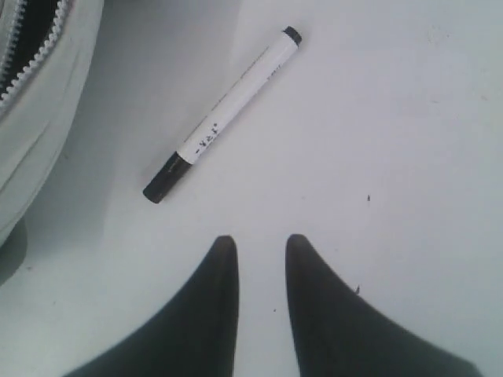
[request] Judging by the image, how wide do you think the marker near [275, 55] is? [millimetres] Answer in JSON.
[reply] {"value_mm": 14}
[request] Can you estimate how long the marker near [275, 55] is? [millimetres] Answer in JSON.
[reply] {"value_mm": 138}
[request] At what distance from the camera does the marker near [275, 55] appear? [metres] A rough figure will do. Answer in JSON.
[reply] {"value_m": 0.24}
